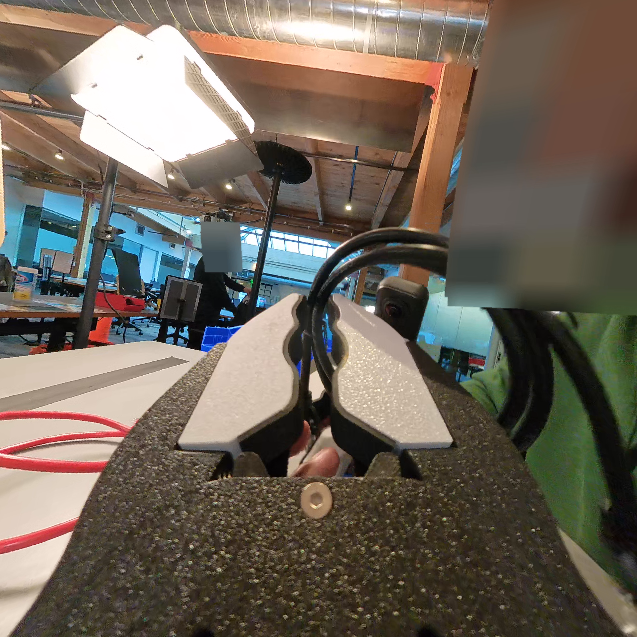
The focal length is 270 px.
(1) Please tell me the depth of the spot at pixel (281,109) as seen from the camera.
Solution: Approximately 86.8 in.
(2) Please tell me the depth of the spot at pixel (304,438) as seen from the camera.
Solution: Approximately 6.4 in.
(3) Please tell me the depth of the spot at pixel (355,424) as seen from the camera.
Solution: Approximately 2.7 in.
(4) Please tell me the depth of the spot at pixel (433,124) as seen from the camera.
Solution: Approximately 72.7 in.
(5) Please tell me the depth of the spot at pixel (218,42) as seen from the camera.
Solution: Approximately 78.4 in.
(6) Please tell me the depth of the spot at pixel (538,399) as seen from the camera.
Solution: Approximately 3.2 in.
